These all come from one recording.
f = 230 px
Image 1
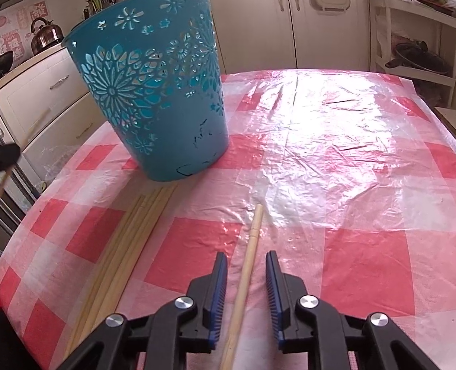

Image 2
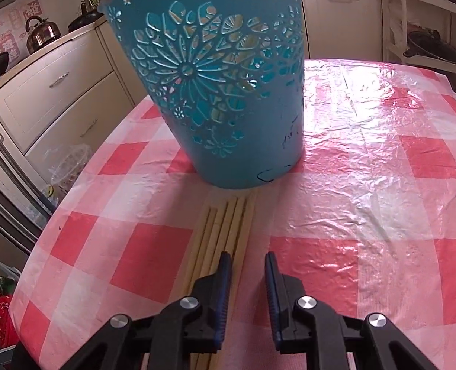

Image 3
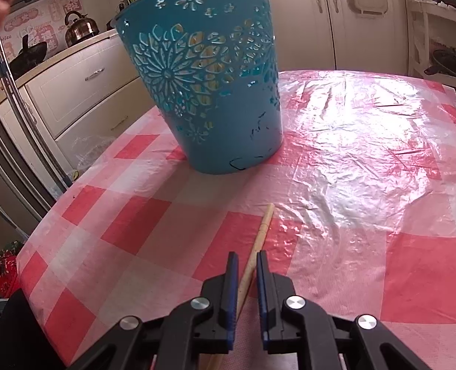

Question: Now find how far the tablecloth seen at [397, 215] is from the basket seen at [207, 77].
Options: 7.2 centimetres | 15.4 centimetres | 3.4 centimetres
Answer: 15.4 centimetres

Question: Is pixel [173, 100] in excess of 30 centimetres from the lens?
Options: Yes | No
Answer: No

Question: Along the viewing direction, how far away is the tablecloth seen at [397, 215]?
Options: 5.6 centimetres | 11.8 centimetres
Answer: 11.8 centimetres

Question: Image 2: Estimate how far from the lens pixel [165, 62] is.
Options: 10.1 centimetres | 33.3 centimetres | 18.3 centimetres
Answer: 10.1 centimetres

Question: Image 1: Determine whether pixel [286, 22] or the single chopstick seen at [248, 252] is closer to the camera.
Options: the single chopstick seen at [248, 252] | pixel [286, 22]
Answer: the single chopstick seen at [248, 252]

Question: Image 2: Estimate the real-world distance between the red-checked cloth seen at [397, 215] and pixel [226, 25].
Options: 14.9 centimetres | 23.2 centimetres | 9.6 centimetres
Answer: 14.9 centimetres

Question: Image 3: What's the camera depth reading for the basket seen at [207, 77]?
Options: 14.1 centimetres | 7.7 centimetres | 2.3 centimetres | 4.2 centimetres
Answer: 14.1 centimetres

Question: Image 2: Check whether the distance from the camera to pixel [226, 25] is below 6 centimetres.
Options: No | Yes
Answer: No

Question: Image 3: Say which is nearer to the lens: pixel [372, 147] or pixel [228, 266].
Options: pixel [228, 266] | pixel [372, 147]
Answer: pixel [228, 266]

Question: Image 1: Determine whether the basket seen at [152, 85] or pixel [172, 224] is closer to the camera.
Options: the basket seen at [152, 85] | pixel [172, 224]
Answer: the basket seen at [152, 85]

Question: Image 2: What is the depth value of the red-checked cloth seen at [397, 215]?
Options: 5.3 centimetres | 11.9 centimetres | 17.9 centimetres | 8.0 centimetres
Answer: 11.9 centimetres

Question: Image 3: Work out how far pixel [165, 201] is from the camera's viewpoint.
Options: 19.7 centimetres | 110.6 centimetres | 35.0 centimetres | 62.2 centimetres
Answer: 19.7 centimetres

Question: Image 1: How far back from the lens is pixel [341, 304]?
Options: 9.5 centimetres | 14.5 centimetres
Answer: 9.5 centimetres

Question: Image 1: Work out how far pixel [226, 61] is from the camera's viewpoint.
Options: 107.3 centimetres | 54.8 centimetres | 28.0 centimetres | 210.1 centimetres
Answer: 107.3 centimetres

